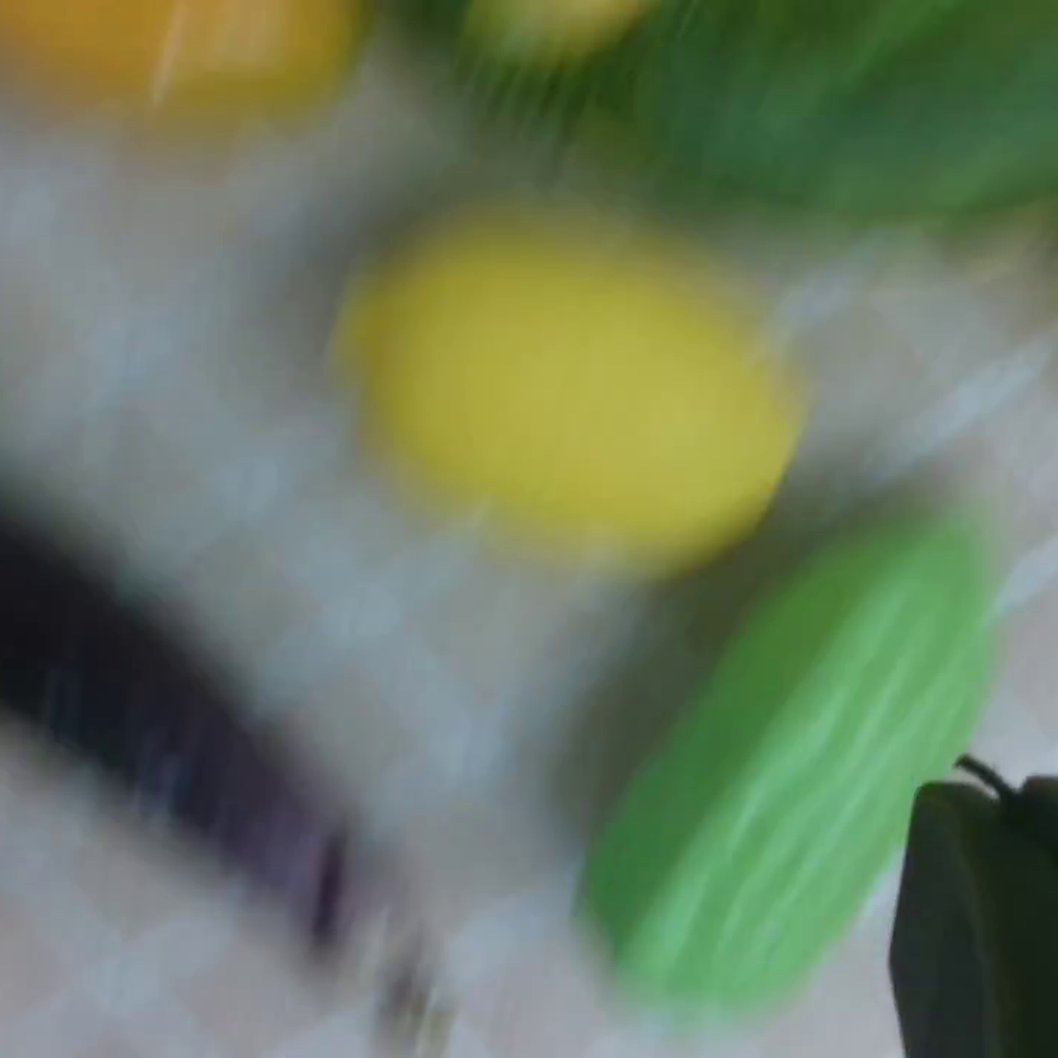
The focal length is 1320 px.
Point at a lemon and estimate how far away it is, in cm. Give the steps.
Pixel: (581, 406)
Edges: (349, 296), (786, 462)
Apparent size = sqrt((786 - 349)**2 + (462 - 296)**2) = 467 px
Actual size ~ 8.7 cm
Distance = focal length * actual size / apparent size = 1320 * 8.7 / 467 = 24.6 cm
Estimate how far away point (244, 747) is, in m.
0.26
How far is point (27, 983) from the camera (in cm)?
28.3
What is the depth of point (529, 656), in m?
0.28
